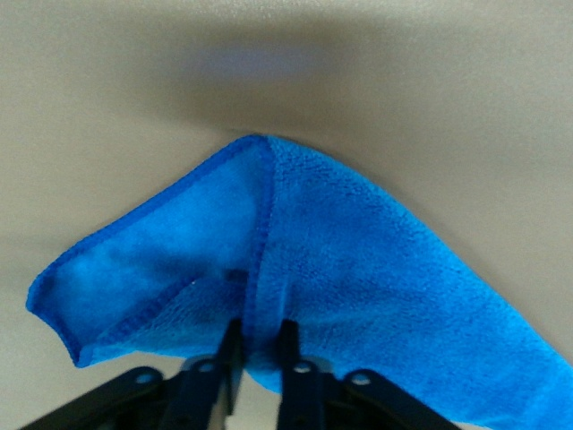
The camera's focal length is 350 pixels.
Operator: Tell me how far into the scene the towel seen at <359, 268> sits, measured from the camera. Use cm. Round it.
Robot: The range from the camera to the towel seen at <359, 268> is 14 centimeters.
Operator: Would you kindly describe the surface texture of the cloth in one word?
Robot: Fuzzy
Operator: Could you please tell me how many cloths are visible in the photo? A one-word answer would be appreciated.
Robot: One
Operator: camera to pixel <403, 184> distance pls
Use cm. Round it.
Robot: The depth of pixel <403, 184> is 14 centimeters.
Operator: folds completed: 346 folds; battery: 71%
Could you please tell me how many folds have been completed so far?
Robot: 346 folds
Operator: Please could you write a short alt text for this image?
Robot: Robot gripper at a folded blue cloth
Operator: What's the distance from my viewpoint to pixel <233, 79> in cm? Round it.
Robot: The camera depth at pixel <233, 79> is 13 centimeters.
